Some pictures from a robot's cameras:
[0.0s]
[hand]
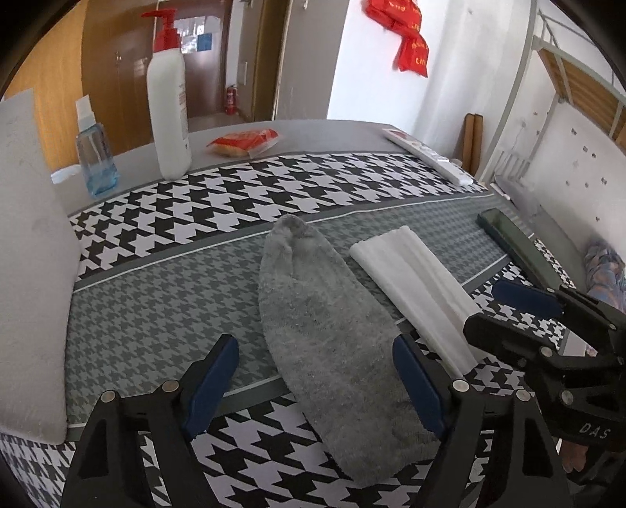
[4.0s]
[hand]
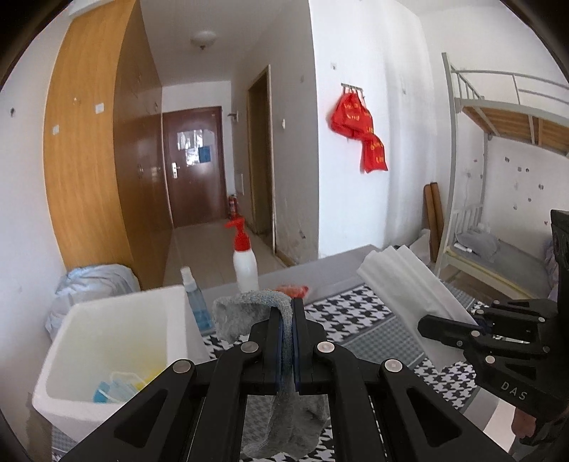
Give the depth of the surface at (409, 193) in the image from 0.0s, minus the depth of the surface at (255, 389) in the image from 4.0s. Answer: 193 mm
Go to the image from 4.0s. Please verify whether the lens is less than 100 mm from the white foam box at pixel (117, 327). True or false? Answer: False
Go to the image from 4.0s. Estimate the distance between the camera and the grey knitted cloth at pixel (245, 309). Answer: 121 mm
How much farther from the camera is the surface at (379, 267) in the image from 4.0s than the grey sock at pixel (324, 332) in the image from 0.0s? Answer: 32 mm
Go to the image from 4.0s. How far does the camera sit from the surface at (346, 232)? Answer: 1653 mm
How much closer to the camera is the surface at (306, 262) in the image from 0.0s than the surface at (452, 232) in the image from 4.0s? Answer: 1110 mm
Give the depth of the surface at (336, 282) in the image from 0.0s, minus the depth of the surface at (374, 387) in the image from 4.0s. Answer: 90 mm
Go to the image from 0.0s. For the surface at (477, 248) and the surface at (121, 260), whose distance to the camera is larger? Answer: The surface at (477, 248)
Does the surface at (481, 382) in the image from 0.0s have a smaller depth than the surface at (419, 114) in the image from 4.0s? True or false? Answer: True
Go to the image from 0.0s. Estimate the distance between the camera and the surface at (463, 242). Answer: 214 mm
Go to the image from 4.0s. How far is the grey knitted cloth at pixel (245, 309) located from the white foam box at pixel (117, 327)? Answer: 217 mm
